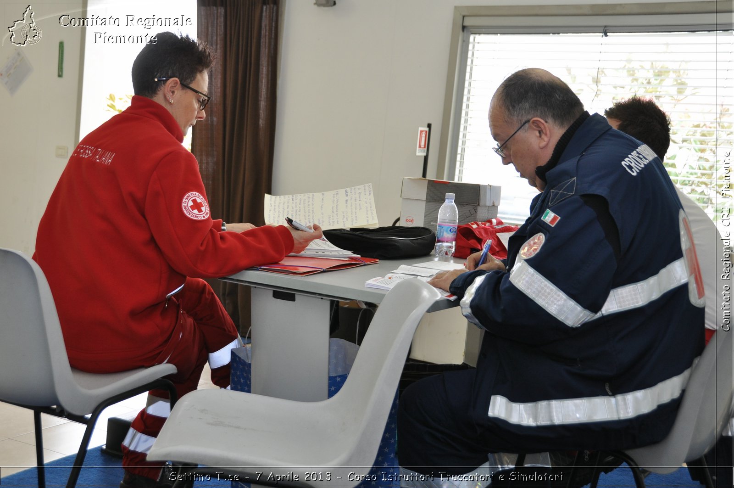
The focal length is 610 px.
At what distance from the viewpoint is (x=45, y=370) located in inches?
52.7

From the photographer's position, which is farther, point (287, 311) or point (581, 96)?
point (581, 96)

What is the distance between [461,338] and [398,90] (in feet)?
5.22

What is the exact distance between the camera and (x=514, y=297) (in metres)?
1.23

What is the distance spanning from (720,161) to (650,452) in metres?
2.44

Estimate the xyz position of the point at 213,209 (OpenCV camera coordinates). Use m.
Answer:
(-1.06, -0.24, 4.19)

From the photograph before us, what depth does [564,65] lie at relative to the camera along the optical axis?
3492 millimetres

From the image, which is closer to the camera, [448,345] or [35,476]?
[35,476]

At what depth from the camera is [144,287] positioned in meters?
1.53

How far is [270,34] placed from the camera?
13.3ft

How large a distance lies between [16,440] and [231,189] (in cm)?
227

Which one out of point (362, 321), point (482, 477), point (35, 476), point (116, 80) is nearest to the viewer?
point (482, 477)

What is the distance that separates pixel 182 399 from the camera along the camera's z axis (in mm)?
1350

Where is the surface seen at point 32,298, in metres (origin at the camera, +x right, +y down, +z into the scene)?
(-0.72, 0.12, 1.30)

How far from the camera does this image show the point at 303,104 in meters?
4.13

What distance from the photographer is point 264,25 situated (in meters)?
4.06

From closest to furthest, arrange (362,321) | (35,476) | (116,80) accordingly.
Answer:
(35,476) < (362,321) < (116,80)

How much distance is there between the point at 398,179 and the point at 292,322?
7.98ft

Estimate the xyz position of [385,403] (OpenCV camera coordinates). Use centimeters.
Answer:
(3, 27, 103)

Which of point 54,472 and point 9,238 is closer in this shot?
point 54,472

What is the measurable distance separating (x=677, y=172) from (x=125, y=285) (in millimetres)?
2929

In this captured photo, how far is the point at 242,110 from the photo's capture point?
4.14 meters

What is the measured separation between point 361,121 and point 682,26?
6.23 ft
